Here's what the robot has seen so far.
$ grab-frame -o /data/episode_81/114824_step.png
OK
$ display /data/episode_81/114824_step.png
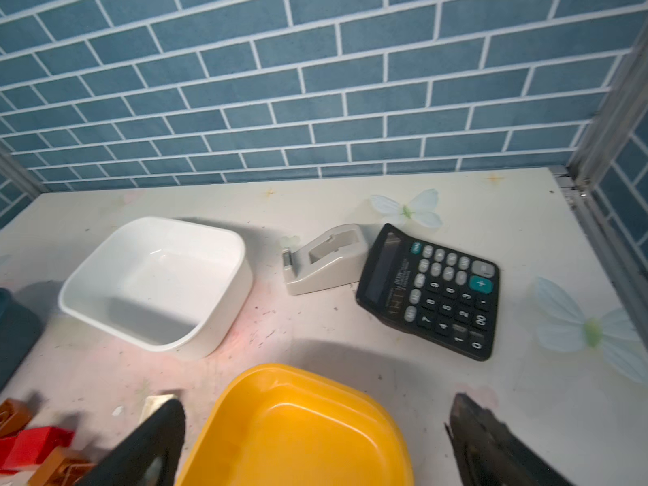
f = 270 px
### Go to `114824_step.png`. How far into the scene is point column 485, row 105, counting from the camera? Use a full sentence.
The depth of point column 485, row 105 is 43.2 cm.

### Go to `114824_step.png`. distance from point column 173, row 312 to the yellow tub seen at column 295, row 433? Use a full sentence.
Taking depth into account, point column 173, row 312 and the yellow tub seen at column 295, row 433 are 23.6 cm apart.

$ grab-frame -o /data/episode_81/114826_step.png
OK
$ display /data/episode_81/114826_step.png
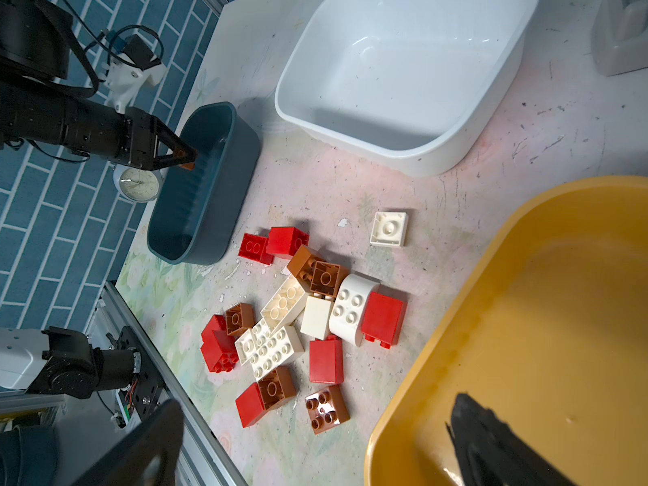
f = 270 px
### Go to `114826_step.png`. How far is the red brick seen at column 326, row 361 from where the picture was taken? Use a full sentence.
Looking through the camera, the red brick seen at column 326, row 361 is about 27.2 cm away.

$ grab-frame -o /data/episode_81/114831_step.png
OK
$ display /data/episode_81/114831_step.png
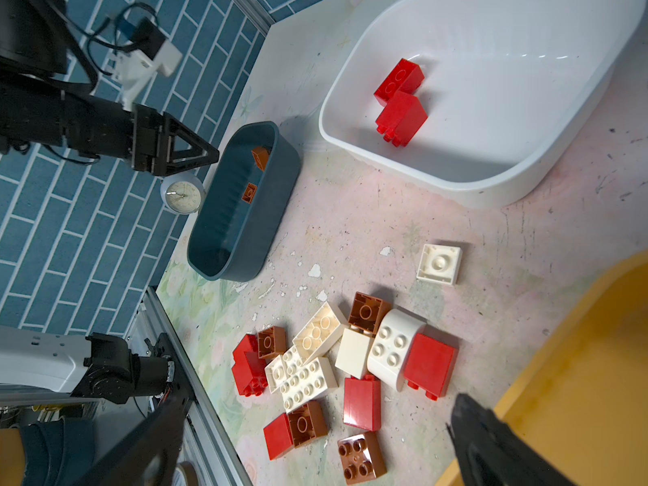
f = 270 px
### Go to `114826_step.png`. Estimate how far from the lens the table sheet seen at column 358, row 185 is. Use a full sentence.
As far as I can tell, the table sheet seen at column 358, row 185 is 32.4 cm from the camera.

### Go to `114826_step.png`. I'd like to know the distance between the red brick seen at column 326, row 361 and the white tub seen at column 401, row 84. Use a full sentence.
The actual distance between the red brick seen at column 326, row 361 and the white tub seen at column 401, row 84 is close to 29.8 cm.

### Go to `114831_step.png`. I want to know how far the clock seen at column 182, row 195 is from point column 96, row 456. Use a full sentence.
A string stretched from the clock seen at column 182, row 195 to point column 96, row 456 would measure 61.6 cm.

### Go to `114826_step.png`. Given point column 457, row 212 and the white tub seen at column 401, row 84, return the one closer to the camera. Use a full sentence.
The nearer to the camera, of point column 457, row 212 and the white tub seen at column 401, row 84, is point column 457, row 212.

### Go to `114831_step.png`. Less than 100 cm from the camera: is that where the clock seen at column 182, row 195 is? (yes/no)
Yes.

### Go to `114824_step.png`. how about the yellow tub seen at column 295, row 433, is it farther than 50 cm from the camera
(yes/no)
No.

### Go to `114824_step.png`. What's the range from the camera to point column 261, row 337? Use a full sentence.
The distance from the camera to point column 261, row 337 is 33.5 cm.

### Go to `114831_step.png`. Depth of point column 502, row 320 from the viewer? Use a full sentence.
In camera coordinates, point column 502, row 320 has a depth of 22.0 cm.

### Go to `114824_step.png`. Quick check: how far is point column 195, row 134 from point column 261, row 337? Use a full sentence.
The vector from point column 195, row 134 to point column 261, row 337 has a length of 40.6 cm.

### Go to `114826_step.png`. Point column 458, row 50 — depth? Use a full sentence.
From the lens, point column 458, row 50 is about 29.6 cm away.

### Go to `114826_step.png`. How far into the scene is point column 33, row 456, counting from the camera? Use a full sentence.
Measured from the camera, point column 33, row 456 is 55.1 cm away.

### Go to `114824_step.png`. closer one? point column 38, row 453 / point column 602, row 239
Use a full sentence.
Between point column 38, row 453 and point column 602, row 239, the lens is nearest to point column 38, row 453.

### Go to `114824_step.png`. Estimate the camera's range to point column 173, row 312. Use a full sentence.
The camera sees point column 173, row 312 at a depth of 37.8 cm.

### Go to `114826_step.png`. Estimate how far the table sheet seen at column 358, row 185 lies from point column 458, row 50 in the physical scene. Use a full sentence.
The distance from point column 458, row 50 to the table sheet seen at column 358, row 185 is 16.0 cm.

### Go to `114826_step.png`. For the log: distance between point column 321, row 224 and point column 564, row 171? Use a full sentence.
The estimated distance from point column 564, row 171 to point column 321, row 224 is 22.5 cm.

